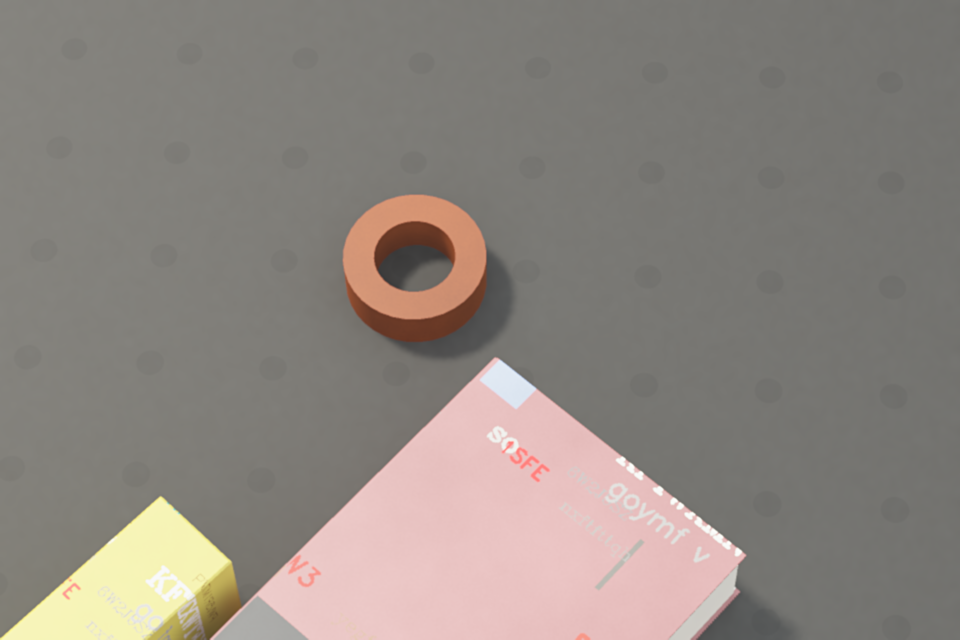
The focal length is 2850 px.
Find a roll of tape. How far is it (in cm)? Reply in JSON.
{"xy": [405, 230], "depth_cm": 112.4}
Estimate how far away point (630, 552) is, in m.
1.033
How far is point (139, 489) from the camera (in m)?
1.086
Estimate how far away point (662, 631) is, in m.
1.018
